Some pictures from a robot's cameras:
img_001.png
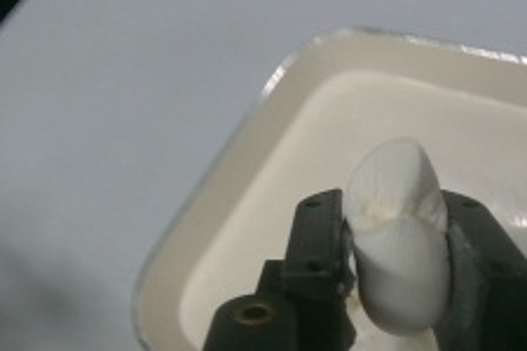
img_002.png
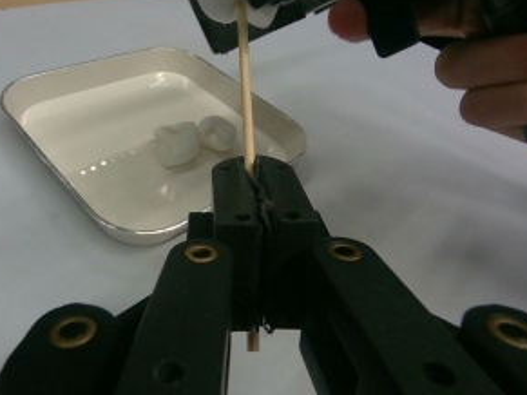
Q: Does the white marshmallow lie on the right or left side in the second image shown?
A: left
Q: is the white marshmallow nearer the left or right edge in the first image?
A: right
